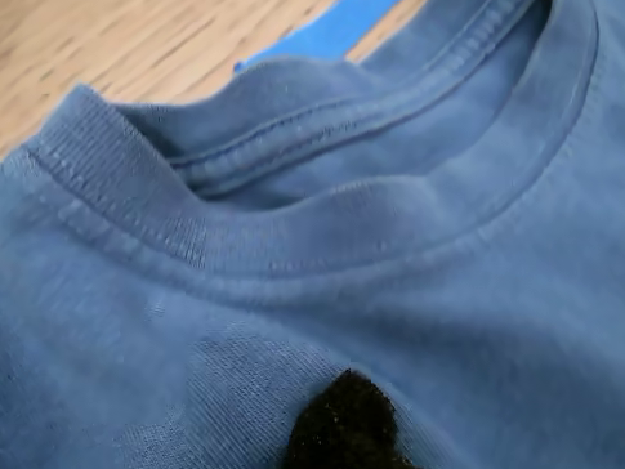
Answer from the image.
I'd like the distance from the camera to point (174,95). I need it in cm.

about 11.6 cm

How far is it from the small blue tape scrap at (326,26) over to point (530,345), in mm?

about 98 mm

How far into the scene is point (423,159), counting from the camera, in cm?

about 10.7 cm

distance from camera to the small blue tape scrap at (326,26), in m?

about 0.128 m

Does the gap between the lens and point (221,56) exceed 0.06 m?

yes

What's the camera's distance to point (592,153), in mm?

about 108 mm

